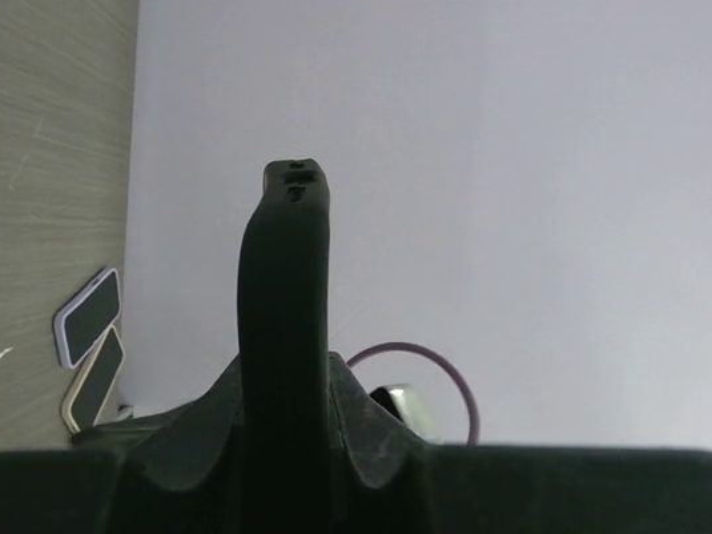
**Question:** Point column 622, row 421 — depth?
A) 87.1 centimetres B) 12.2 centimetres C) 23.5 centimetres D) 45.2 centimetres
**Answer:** A)

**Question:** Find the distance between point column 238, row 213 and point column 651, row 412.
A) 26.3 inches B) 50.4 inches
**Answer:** A)

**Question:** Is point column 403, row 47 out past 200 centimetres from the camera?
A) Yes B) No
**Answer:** B)

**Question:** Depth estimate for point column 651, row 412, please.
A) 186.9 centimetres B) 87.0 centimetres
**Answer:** B)

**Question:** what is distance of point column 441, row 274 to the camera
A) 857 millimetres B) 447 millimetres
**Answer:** A)

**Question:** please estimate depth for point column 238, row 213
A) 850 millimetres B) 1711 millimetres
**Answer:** A)

